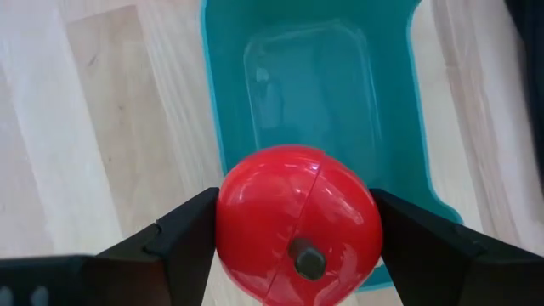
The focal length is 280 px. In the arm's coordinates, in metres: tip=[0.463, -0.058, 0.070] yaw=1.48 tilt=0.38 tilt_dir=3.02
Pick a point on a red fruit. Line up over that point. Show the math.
Red fruit: pixel (297, 223)
Spot straight below the gripper: (299, 204)
Error right in the image ≈ -0.004 m
Error up in the image ≈ 0.000 m
Image right, in the arm's axes = (cos(yaw), sin(yaw)) = (cos(1.48), sin(1.48)) = (0.091, 0.996)
Image up, in the arm's axes = (-sin(yaw), cos(yaw)) = (-0.996, 0.091)
Move = error right × image right + error up × image up = -0.004 × (0.091, 0.996) + 0.000 × (-0.996, 0.091) = (0.000, -0.004) m
New position = tip + move = (0.463, -0.058) + (0.000, -0.004) = (0.463, -0.062) m
Distance to move = √(0.000² + (-0.004)²) = 0.004 m
Lined up before moving (within 0.02 m)? 0.004 < 0.02, so yes
